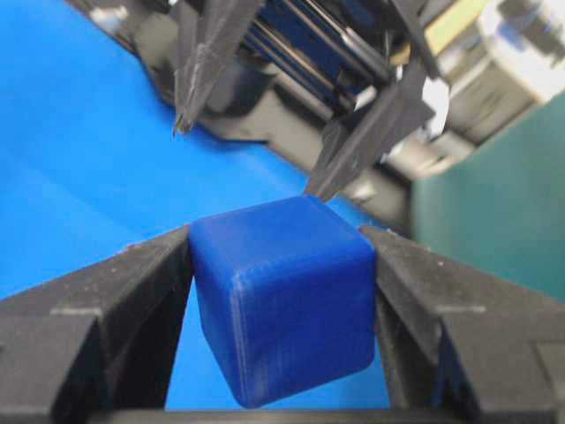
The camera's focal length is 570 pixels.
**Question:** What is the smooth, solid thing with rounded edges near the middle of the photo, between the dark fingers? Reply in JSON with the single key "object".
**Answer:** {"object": "blue block"}

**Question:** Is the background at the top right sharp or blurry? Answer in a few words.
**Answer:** Blurry, out of focus

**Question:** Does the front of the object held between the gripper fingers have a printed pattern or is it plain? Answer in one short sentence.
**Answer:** It is plain, with no printed pattern.

**Question:** Tell me if pixel x=513, y=59 is farther away than pixel x=129, y=233.
**Answer:** Yes.

